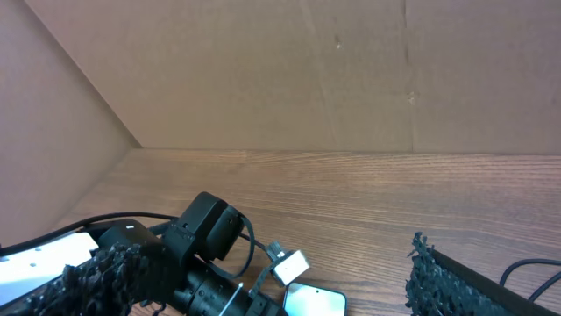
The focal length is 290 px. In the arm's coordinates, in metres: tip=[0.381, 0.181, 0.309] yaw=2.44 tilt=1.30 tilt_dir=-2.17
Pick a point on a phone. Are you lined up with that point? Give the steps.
Phone: at (310, 301)
Spot straight below the gripper: below the picture
Offset right in the picture ~ -0.054 m
Offset up in the picture ~ 0.098 m
Picture right, in the arm's axes = (cos(yaw), sin(yaw)) = (cos(2.44), sin(2.44)) = (-0.764, 0.645)
Picture up, in the arm's axes = (-sin(yaw), cos(yaw)) = (-0.645, -0.764)
Move = offset right * picture right + offset up * picture up = -0.054 * (-0.764, 0.645) + 0.098 * (-0.645, -0.764) = (-0.022, -0.110) m
New position = tip + move = (0.381, 0.181) + (-0.022, -0.110) = (0.359, 0.071) m
Length of the move = sqrt((-0.022)**2 + (-0.110)**2) = 0.112 m
Lined up (within 0.02 m)? 0.112 >= 0.02, so no
